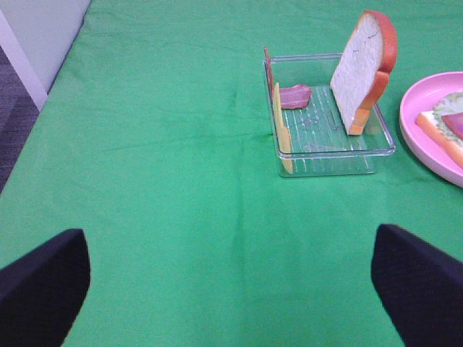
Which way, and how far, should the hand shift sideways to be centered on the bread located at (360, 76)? That's 16.7 cm to the right.
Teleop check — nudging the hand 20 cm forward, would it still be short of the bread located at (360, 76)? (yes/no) yes
